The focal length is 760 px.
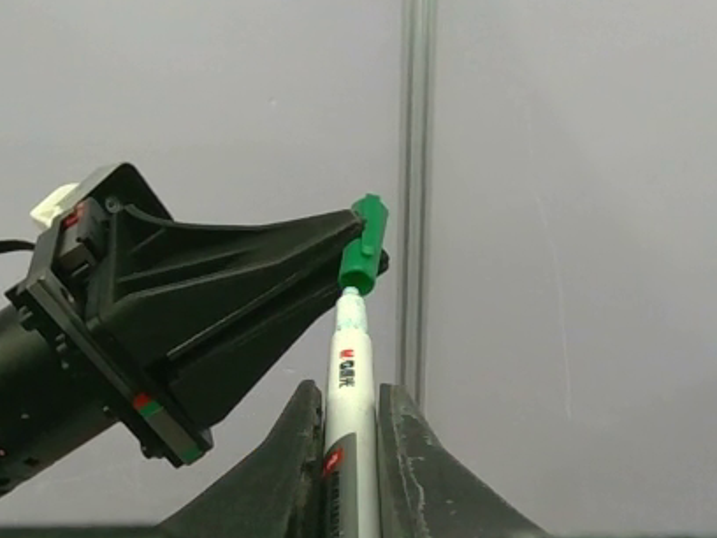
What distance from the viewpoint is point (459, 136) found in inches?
37.10

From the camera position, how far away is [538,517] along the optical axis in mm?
899

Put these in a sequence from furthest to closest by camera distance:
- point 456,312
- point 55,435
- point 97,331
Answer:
point 456,312 > point 55,435 > point 97,331

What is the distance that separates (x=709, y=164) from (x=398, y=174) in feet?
1.240

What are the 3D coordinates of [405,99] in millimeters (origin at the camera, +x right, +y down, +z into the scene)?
(59, -214, 973)

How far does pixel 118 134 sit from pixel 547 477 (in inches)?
23.87

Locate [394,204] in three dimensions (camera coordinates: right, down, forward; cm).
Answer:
(4.6, -8.1, 97.7)

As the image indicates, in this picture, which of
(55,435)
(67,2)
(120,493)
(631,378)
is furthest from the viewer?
(631,378)

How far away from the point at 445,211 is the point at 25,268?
1.665 feet

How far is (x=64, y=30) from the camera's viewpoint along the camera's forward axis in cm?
69.0

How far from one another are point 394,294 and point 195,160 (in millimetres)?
334

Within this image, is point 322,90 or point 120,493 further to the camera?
point 322,90

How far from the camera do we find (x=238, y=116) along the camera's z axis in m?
0.814

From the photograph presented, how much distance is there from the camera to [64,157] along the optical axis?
2.268 ft

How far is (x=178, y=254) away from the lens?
0.272 meters

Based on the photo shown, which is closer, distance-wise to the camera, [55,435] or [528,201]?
[55,435]

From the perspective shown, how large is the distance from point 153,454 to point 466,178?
74.4 centimetres

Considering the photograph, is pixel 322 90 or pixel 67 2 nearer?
pixel 67 2

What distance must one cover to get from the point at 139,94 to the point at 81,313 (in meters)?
0.552

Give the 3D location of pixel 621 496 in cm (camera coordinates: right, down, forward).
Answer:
(28.9, 25.0, 82.0)

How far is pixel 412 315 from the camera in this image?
100.4cm

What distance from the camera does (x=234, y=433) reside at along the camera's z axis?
843 mm

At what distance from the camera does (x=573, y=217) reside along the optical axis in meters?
0.837
